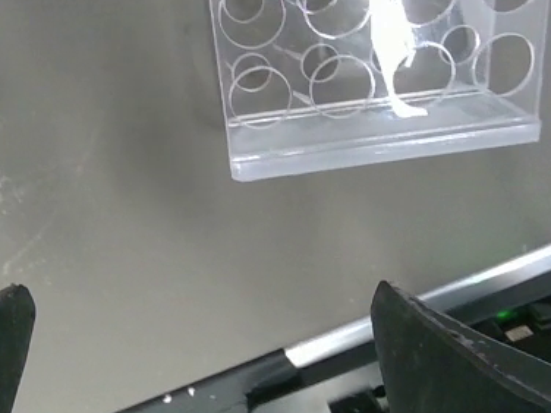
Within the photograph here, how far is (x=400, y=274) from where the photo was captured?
0.203 metres

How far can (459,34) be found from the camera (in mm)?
169

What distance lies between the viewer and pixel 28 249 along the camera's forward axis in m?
0.183

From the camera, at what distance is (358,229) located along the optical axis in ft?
0.635

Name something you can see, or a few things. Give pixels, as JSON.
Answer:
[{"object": "clear tube rack", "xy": [378, 27]}]

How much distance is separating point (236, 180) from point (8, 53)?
76 millimetres

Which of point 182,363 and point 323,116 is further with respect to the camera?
point 182,363

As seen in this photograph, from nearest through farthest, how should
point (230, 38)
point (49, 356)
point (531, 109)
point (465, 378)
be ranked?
1. point (465, 378)
2. point (230, 38)
3. point (531, 109)
4. point (49, 356)

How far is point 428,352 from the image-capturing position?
0.117m

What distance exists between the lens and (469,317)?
8.11 inches

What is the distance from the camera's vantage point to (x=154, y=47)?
0.525ft

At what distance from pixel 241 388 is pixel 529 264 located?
11.2 cm

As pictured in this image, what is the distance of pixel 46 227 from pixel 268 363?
95 mm

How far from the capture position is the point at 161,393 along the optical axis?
0.216 meters

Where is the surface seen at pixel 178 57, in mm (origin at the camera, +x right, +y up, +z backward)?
(-28, 42, -162)

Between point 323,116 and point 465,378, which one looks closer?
point 465,378

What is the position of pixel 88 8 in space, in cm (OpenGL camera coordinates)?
(-5.1, 5.4, -15.3)

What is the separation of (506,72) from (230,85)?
81mm
